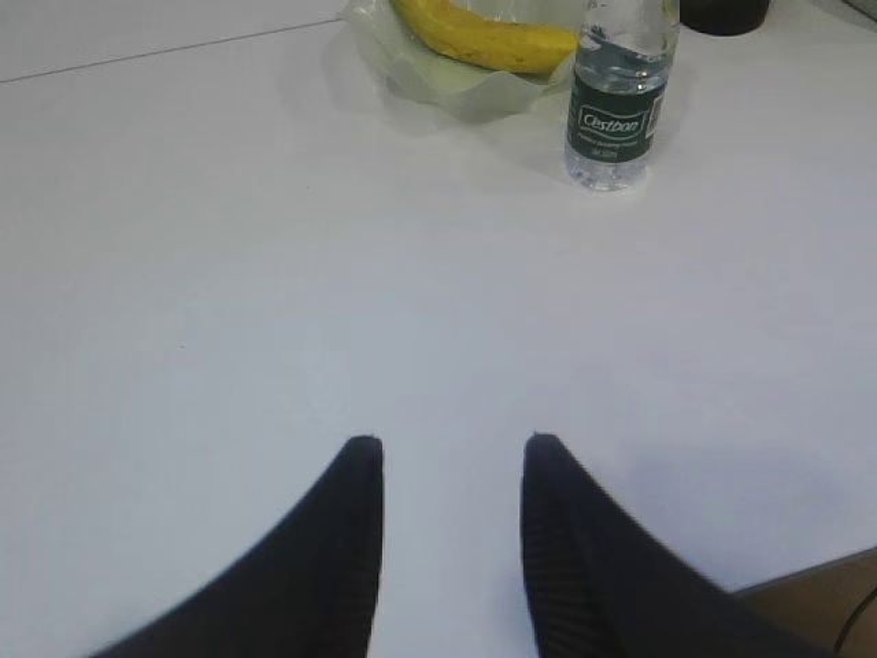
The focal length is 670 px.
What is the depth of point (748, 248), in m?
0.44
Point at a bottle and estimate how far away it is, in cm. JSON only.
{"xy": [628, 34], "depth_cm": 39.5}
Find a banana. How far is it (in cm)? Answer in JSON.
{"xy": [452, 30], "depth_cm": 57.6}
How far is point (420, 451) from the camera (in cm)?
36.4
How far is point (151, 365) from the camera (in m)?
0.41
